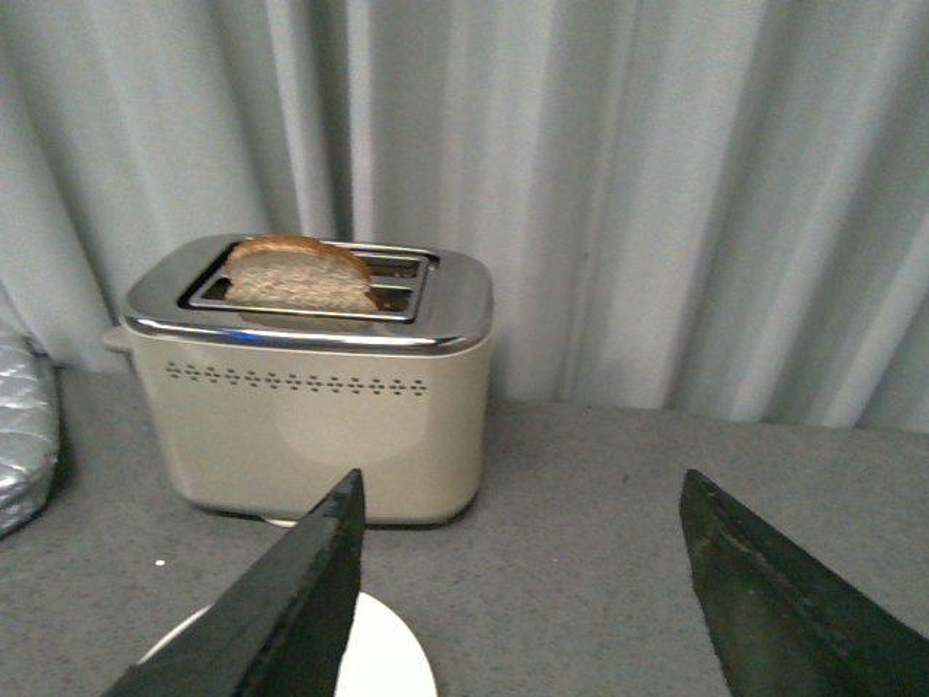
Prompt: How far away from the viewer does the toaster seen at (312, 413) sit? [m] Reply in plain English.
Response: The distance between the lens and the toaster seen at (312, 413) is 0.388 m.

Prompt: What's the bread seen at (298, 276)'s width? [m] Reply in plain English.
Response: The estimated width of the bread seen at (298, 276) is 0.047 m.

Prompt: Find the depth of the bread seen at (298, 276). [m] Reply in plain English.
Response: The distance between the lens and the bread seen at (298, 276) is 0.377 m.

